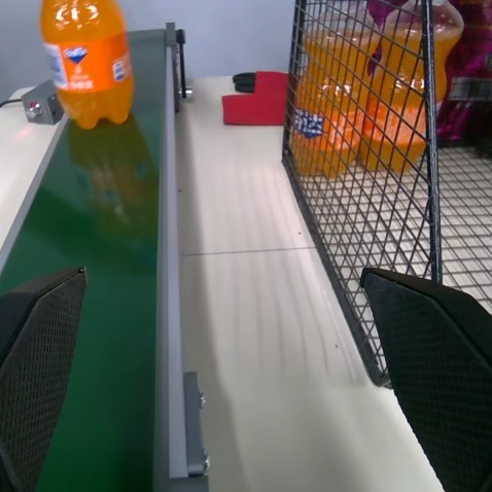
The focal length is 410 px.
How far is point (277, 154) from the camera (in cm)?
42.8
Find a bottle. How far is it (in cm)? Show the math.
Position in the image: (86, 60)
Opposite edges: (53, 65), (129, 52)
Span in the image = √((129 - 53)² + (65 - 52)²) = 77 px
Actual span ≈ 6.3 cm
Depth = focal length · actual span / span in the image = 410 · 6.3 / 77 = 33.5 cm
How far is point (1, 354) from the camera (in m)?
0.061
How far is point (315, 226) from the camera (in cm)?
33.0
